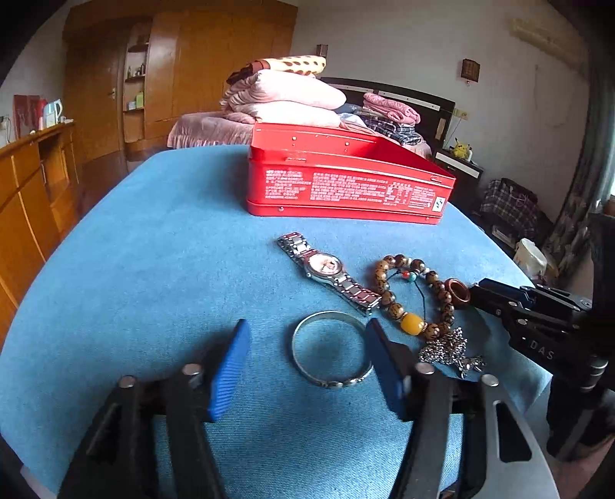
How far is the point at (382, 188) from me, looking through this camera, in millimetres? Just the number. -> 230
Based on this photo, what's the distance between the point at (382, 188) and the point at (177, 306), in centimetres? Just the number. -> 21.5
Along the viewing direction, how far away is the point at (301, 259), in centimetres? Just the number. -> 17.8
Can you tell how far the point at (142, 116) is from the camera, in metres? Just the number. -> 2.167
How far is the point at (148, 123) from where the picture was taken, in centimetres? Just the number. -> 219.8
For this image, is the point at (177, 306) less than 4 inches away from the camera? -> no
